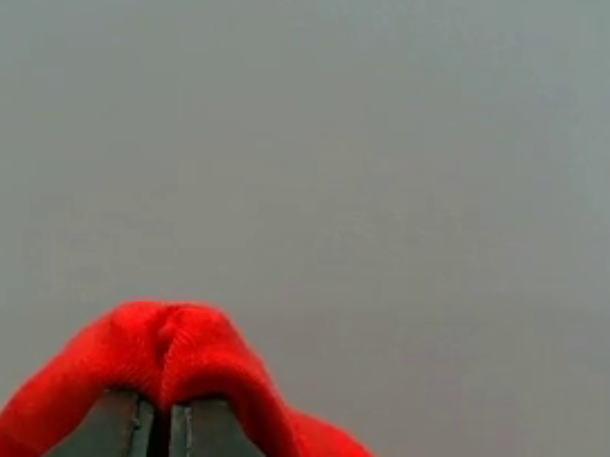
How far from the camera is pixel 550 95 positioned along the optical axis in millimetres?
430

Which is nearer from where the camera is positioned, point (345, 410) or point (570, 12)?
point (570, 12)

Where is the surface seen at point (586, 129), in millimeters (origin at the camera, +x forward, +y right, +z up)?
(433, 131, 46)

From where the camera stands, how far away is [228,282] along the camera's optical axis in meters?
0.441

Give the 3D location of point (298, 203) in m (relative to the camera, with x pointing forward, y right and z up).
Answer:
(0.435, -0.004, 0.012)

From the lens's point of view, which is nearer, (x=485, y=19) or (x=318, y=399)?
(x=485, y=19)

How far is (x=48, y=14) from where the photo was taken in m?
0.414

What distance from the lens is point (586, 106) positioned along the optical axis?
431mm

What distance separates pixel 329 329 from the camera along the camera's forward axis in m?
0.447

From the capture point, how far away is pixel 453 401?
0.456m

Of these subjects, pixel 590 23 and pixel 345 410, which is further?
pixel 345 410

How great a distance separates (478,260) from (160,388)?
341mm

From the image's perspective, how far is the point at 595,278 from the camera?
44.6 cm

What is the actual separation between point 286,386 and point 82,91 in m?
0.180

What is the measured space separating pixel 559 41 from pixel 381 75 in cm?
8.2

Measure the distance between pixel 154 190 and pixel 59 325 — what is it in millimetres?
87

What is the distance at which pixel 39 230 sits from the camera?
17.05 inches

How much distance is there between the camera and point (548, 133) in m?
0.433

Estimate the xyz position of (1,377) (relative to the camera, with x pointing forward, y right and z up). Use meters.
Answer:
(0.446, -0.160, -0.078)

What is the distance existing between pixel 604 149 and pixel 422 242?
9.5 centimetres
